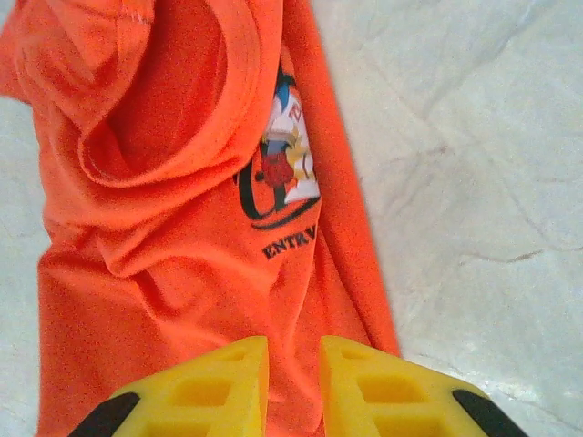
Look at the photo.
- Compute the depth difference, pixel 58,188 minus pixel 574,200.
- 1.8 inches
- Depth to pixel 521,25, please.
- 5.3 inches
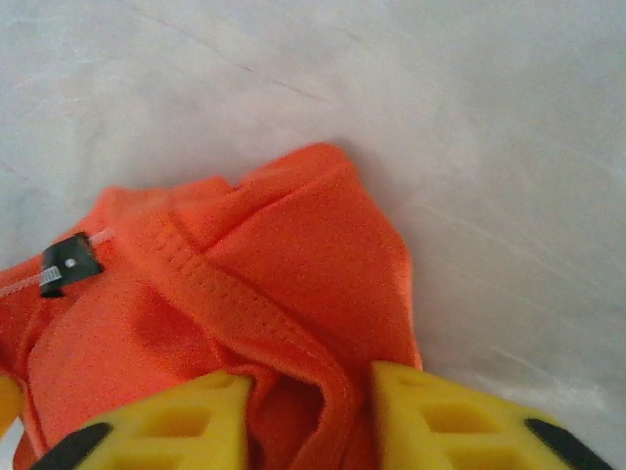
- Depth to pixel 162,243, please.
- 3.5 inches
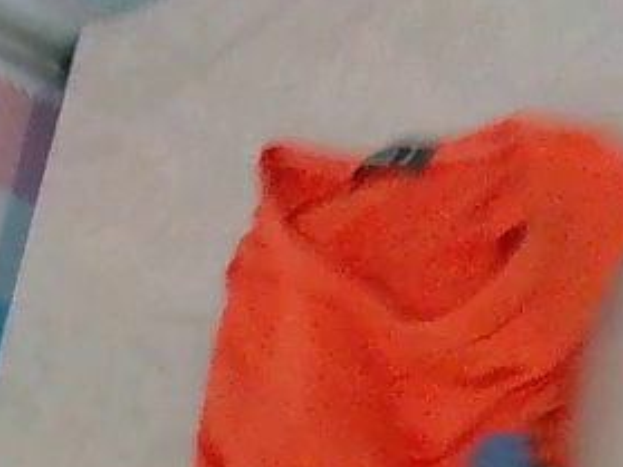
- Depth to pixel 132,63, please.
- 24.6 inches
